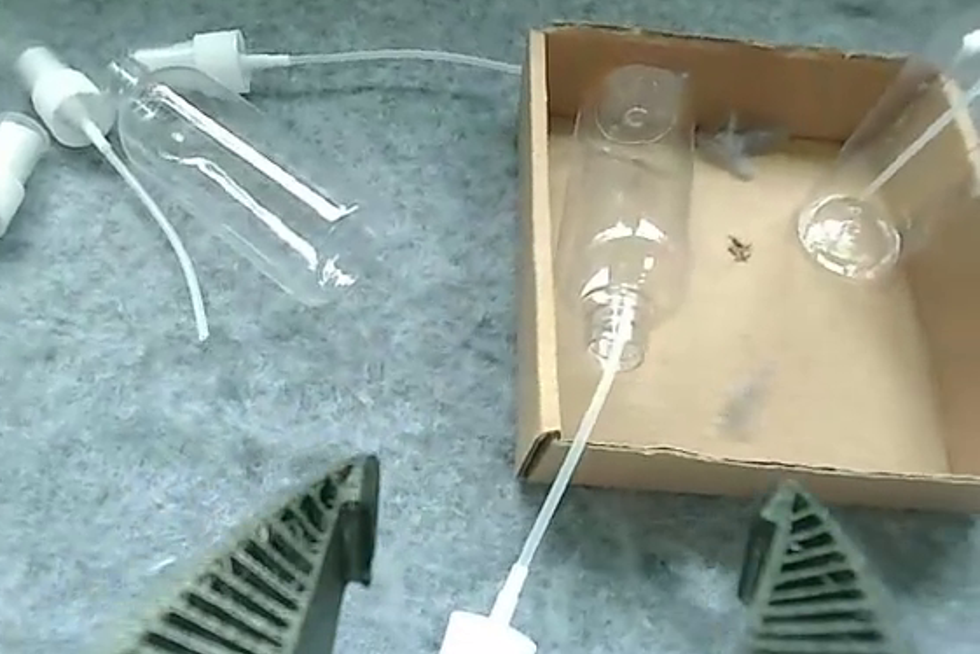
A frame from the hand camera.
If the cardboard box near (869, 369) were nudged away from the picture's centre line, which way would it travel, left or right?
right
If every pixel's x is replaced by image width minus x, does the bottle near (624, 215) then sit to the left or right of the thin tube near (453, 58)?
left
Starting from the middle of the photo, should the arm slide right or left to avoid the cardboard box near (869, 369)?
left
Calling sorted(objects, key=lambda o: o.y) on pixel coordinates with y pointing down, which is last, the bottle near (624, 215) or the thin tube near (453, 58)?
the bottle
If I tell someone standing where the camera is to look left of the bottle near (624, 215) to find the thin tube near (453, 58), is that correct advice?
yes
